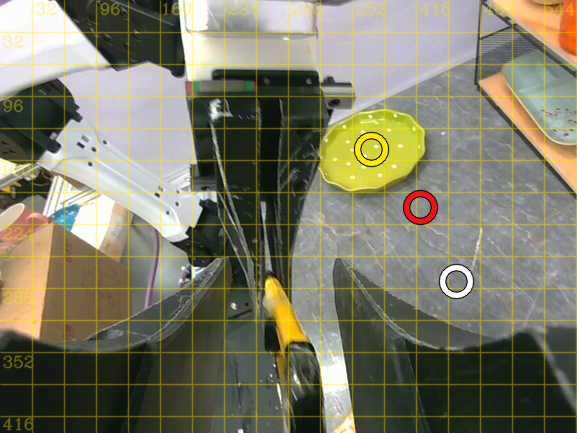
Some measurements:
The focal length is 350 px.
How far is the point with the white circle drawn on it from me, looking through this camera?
470 millimetres
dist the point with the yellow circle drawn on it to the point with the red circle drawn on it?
155 millimetres
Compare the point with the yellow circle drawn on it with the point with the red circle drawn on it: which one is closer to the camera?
The point with the red circle drawn on it
